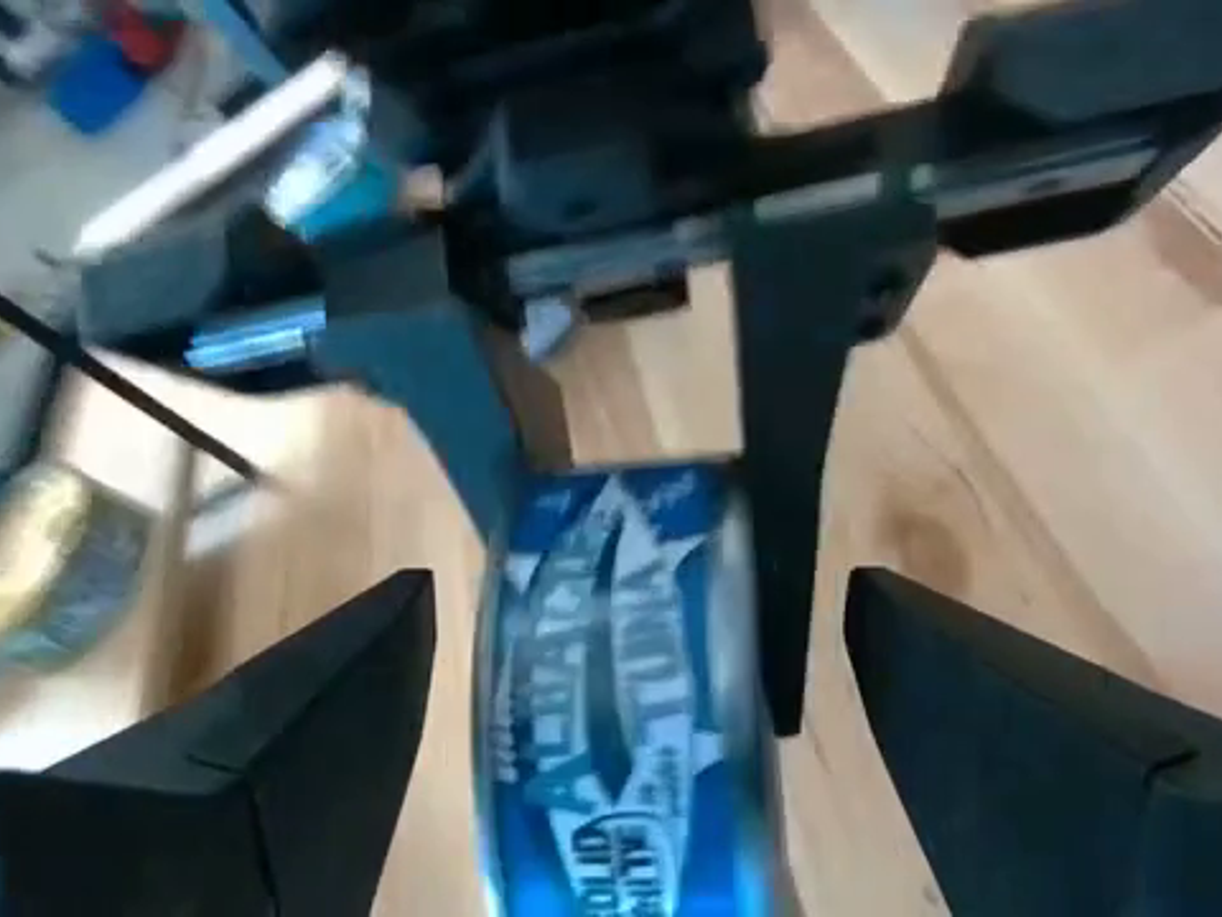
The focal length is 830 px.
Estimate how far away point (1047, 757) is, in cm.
6.9
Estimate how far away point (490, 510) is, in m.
0.135
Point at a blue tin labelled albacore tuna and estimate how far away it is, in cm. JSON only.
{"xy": [625, 739], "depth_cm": 10.1}
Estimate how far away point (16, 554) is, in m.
0.336
